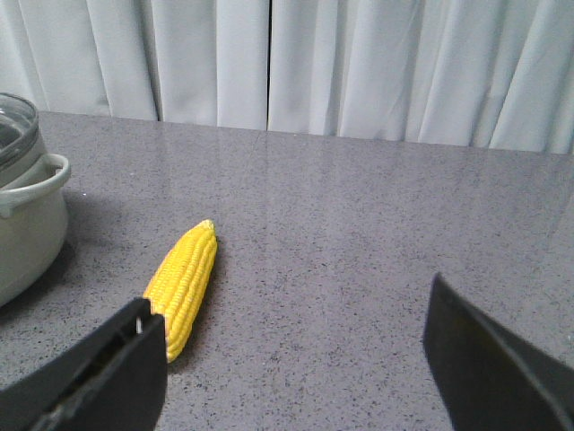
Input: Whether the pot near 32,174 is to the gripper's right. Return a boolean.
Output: False
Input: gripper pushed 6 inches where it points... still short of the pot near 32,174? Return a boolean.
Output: True
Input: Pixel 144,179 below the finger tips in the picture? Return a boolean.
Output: False
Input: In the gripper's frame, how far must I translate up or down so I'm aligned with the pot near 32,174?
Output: 1.5 inches down
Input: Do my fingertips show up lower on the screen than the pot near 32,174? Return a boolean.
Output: True
